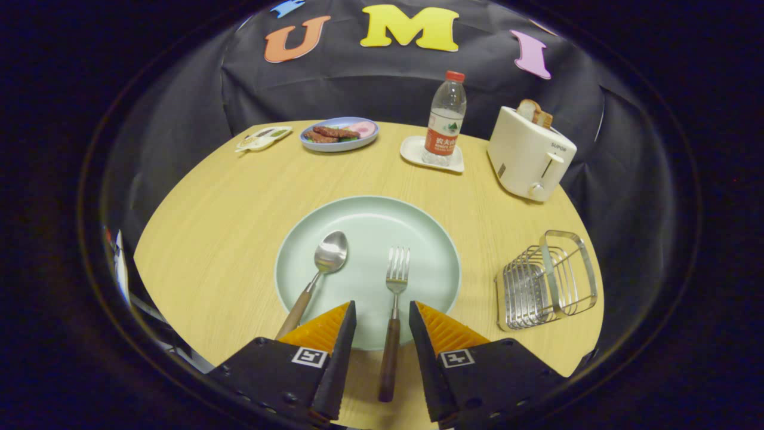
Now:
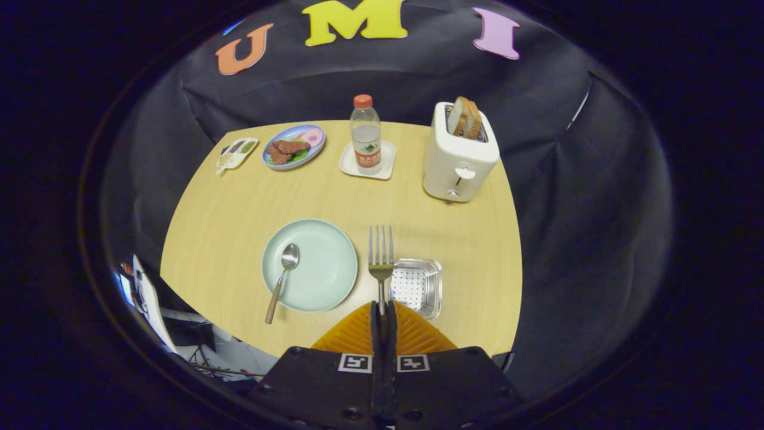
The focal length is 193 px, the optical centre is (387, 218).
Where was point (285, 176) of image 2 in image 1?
[326, 160]
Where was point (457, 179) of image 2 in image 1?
[544, 168]
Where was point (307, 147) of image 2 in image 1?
[357, 135]
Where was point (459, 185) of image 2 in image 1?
[544, 177]
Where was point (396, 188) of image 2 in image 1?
[470, 184]
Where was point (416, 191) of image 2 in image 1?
[493, 189]
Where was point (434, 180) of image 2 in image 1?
[519, 171]
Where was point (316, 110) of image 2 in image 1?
[358, 113]
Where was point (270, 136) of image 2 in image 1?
[309, 125]
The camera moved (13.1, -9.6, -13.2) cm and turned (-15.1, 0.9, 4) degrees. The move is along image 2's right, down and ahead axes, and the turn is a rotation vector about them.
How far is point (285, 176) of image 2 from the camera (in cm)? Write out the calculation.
In image 1: (326, 160)
Lens distortion: too large to triangulate
Depth by eye: about 45.9 cm
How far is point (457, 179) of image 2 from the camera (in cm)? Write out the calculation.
In image 1: (544, 168)
Lens distortion: too large to triangulate
Depth by eye: about 34.0 cm
